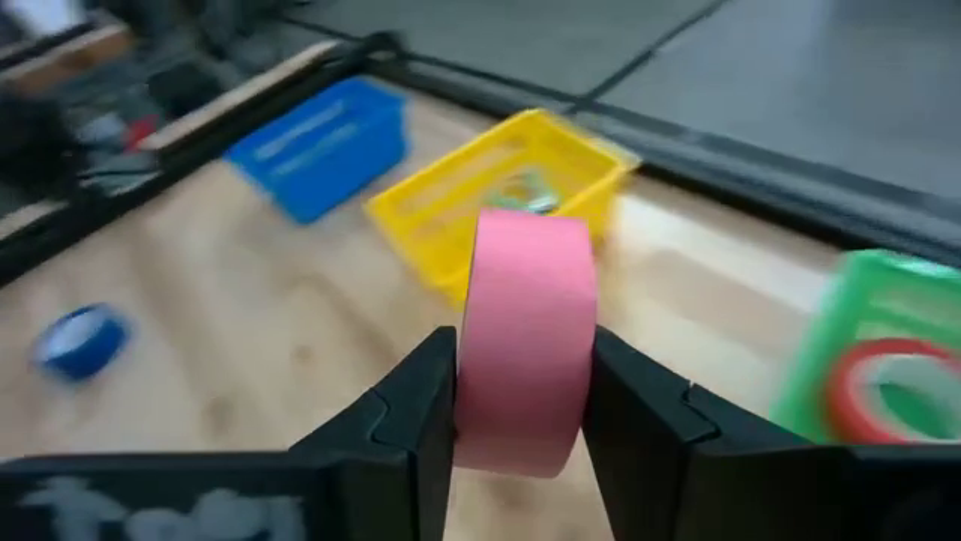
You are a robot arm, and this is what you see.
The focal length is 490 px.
Q: Direction check: does moving the blue tape roll at (81, 343) to the pink tape roll at (532, 295) mean going left or right in the image?
A: Right.
Q: Is the width of the pink tape roll at (532, 295) greater than 1.4 cm? Reply YES or NO.
A: YES.
Q: Suppose the blue tape roll at (81, 343) doesn't move. Would the pink tape roll at (532, 295) have to travel farther from the camera or closer to the camera to reach it?
A: Farther.
